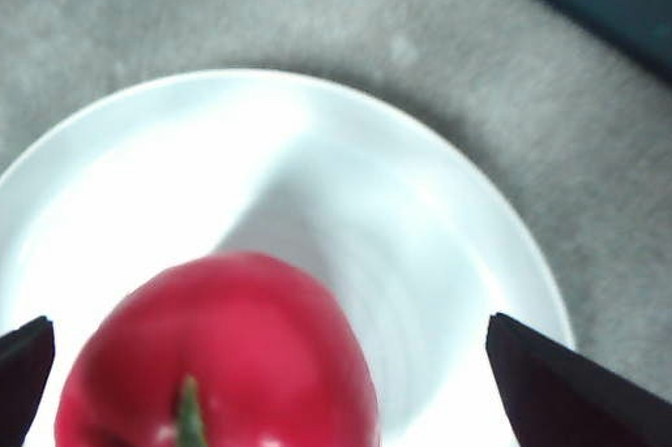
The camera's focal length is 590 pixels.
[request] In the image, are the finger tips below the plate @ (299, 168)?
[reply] Yes.
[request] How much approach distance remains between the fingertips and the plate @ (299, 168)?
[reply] 6.2 centimeters.
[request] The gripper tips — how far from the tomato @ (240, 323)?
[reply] The tomato @ (240, 323) is 1.0 centimeters away.
